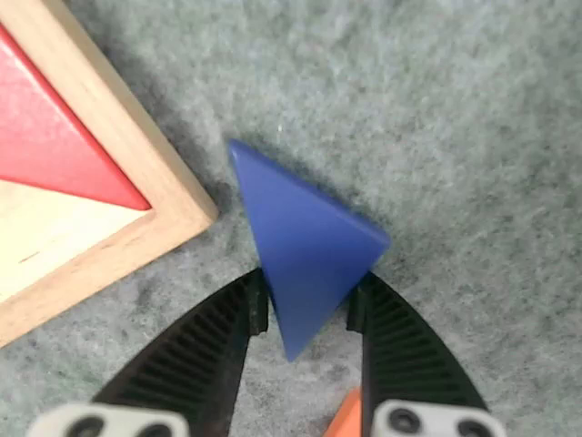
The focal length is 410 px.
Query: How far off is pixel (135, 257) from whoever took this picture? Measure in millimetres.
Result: Around 108mm.
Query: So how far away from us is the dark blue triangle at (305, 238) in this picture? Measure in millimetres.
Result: Its depth is about 102mm.
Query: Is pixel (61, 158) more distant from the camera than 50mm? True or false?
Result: True
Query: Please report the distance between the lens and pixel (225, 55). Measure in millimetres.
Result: Maybe 95mm.
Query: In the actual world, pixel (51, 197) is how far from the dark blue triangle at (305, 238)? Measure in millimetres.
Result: roughly 67mm
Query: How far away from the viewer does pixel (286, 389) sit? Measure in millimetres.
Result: Close to 138mm.
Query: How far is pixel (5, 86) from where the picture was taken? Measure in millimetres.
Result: Roughly 89mm.
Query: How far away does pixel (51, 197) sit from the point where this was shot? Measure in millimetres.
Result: 107mm.
